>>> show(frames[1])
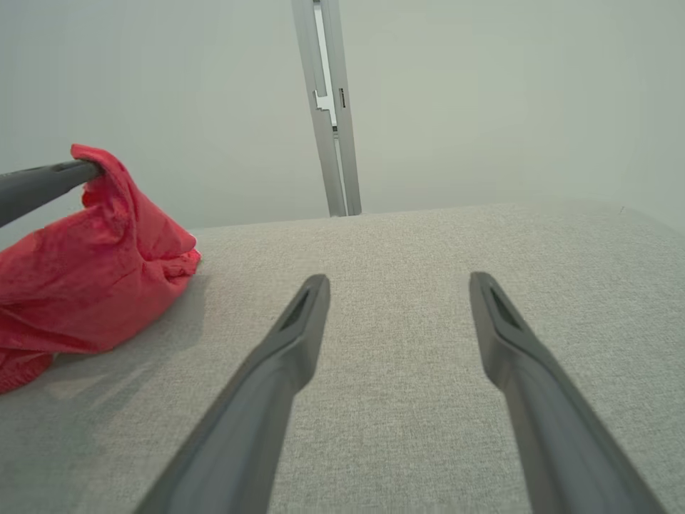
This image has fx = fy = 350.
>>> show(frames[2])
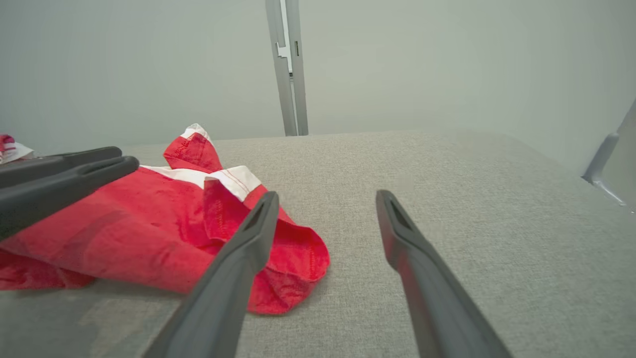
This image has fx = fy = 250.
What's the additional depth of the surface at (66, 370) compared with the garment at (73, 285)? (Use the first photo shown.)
Roughly 4.0 cm.
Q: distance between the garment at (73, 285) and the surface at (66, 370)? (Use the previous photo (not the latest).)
My estimate is 8.7 cm.
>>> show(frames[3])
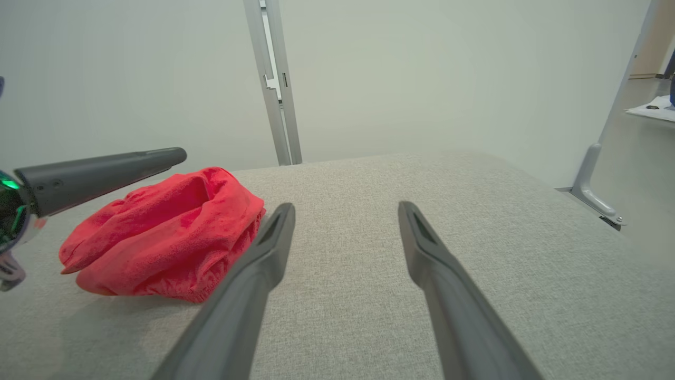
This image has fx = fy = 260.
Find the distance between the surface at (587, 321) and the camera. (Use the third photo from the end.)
Estimated at 25.5 cm.
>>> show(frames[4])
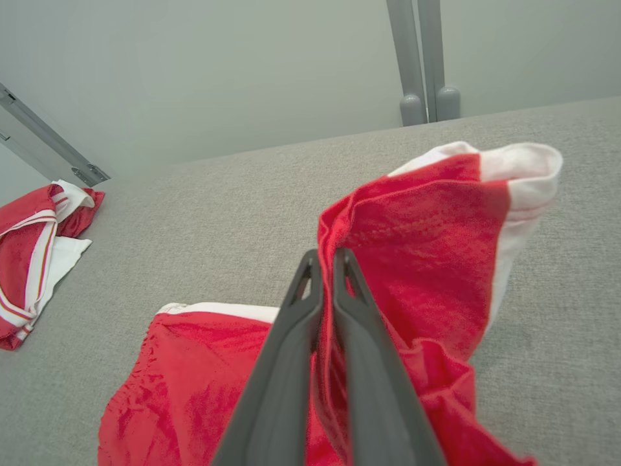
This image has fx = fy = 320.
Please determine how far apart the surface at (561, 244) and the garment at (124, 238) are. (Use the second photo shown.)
38.1 cm
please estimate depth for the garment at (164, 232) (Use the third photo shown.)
Depth: 22.6 cm.
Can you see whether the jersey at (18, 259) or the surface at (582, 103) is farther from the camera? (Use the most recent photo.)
My answer is the jersey at (18, 259).
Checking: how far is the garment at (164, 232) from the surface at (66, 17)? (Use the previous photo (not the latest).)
My estimate is 75.1 cm.
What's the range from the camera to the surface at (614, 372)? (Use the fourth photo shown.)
The depth is 15.6 cm.
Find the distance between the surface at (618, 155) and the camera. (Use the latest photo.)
Its depth is about 23.0 cm.
